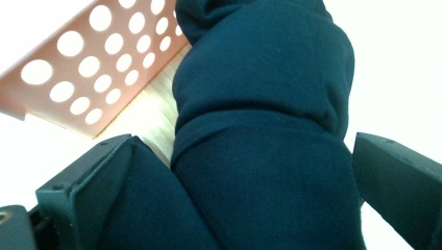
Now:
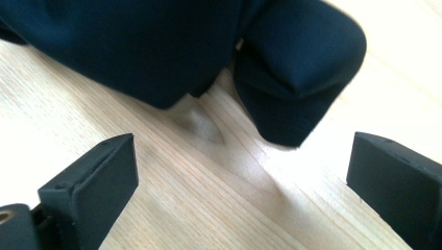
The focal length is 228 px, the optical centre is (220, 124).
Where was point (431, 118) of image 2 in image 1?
out of view
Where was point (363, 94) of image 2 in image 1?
out of view
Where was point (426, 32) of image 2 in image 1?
out of view
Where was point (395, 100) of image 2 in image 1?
out of view
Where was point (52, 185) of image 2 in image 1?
on the gripper
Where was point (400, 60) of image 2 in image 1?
out of view
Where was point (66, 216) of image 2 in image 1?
on the gripper
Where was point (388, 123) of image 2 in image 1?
out of view
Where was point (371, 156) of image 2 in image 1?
on the gripper
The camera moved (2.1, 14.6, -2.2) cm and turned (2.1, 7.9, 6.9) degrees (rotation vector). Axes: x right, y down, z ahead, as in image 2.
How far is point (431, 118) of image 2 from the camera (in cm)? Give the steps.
In image 1: out of view, so can't triangulate
Depth by eye ≈ 15.6 cm
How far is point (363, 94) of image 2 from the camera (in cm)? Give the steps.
In image 1: out of view, so can't triangulate
Depth by eye ≈ 15.2 cm
